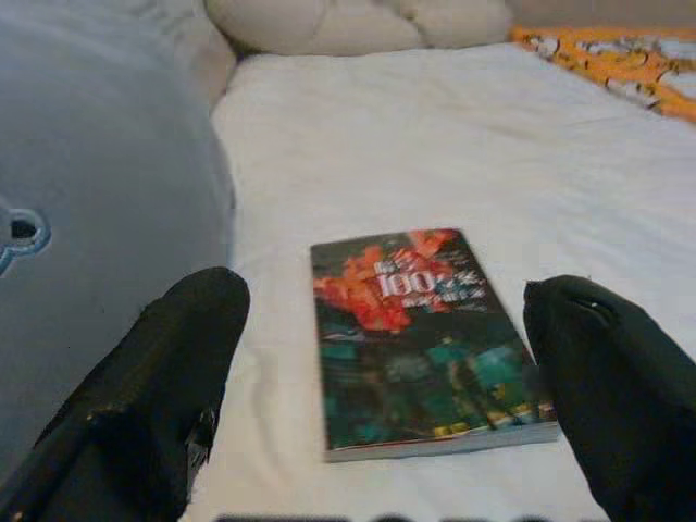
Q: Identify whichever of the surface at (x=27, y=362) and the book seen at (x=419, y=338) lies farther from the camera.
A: The book seen at (x=419, y=338) is the more distant one.
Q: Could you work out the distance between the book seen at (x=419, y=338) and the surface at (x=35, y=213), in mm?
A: approx 239 millimetres
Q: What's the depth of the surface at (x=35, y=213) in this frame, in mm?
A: Roughly 181 millimetres.
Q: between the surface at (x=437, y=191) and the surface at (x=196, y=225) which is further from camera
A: That would be the surface at (x=437, y=191).
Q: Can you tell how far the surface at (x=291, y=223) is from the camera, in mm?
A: 472 millimetres, roughly.
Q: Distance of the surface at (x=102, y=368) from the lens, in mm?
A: It's roughly 65 millimetres from the lens.
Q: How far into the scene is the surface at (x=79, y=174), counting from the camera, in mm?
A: Close to 210 millimetres.
